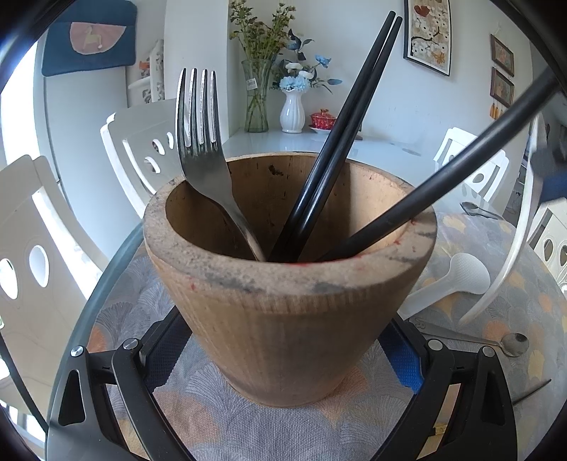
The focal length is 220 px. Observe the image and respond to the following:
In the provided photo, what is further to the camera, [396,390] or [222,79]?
[222,79]

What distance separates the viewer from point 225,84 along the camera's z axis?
22.15 inches

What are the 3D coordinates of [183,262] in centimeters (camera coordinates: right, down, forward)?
(-1.8, 0.4, 3.7)

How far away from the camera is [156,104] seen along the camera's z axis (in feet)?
1.297

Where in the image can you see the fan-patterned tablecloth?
(248, 426)

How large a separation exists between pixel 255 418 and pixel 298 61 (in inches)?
37.11

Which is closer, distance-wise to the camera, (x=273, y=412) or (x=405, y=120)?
(x=273, y=412)

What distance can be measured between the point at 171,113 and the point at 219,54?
0.268 m

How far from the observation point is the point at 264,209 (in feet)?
0.369

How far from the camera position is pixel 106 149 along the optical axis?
27.8 centimetres

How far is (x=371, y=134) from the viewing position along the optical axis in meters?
0.813

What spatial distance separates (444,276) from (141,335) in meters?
0.292

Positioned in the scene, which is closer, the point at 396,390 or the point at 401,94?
the point at 396,390

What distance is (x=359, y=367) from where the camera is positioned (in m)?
0.125

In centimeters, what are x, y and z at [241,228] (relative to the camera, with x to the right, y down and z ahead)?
(-1.7, -0.4, 9.3)

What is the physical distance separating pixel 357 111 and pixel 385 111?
915 millimetres

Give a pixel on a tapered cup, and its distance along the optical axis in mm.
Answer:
[287, 280], 33 mm

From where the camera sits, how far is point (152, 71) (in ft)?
1.544

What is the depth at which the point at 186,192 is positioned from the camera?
0.255ft
